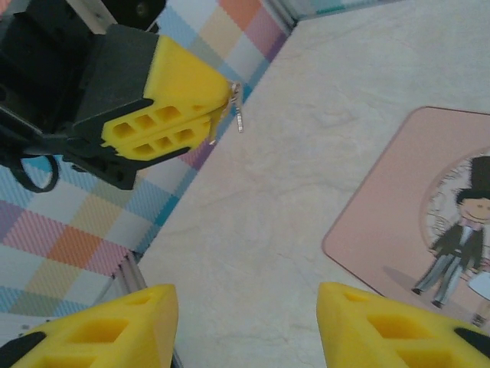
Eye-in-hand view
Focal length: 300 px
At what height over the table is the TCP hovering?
26.8 centimeters
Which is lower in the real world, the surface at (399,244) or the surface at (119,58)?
the surface at (399,244)
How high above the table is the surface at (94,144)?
31.0 centimeters
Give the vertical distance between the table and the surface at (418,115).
8.5 centimeters
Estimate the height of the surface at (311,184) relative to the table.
0.0 centimeters
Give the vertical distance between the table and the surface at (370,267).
8.6 centimeters
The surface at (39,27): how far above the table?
35.3 centimeters
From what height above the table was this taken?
34.0 centimeters
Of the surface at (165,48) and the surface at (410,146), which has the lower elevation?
the surface at (410,146)
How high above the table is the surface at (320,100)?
0.0 centimeters
